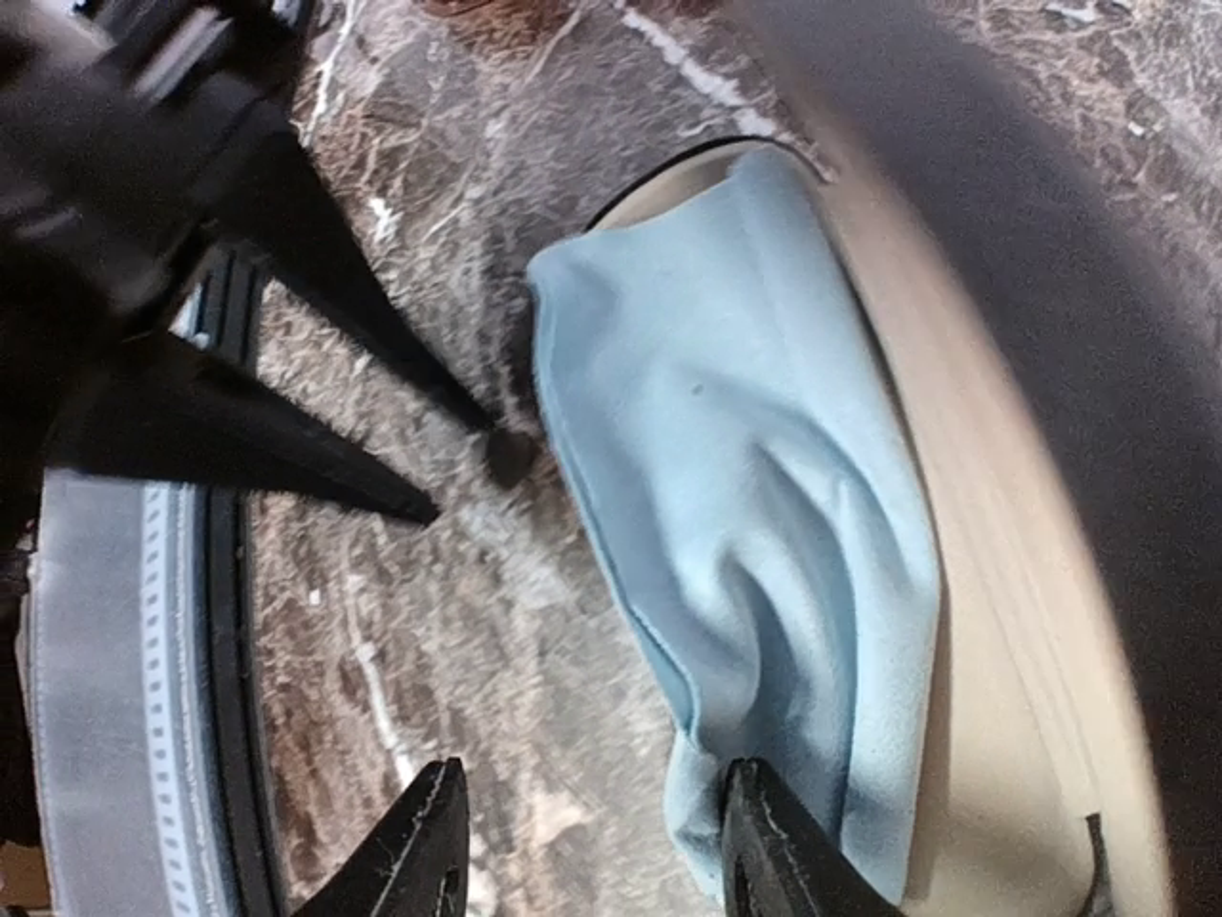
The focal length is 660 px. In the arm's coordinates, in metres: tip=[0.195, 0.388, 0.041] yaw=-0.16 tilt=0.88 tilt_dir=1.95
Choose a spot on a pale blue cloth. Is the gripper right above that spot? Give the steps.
Pale blue cloth: at (722, 428)
Going straight down, the gripper lands at: (678, 761)
Offset right in the picture ~ 0.018 m
Offset up in the picture ~ 0.061 m
Picture right, in the arm's axes = (cos(yaw), sin(yaw)) = (cos(-0.16), sin(-0.16)) = (0.987, -0.159)
Picture up, in the arm's axes = (-sin(yaw), cos(yaw)) = (0.159, 0.987)
Move = offset right * picture right + offset up * picture up = 0.018 * (0.987, -0.159) + 0.061 * (0.159, 0.987) = (0.027, 0.057) m
Goal = tip + move = (0.195, 0.388) + (0.027, 0.057) = (0.222, 0.445) m
Distance to move = sqrt(0.027**2 + 0.057**2) = 0.063 m
Lined up (within 0.02 m)? 0.063 >= 0.02, so no
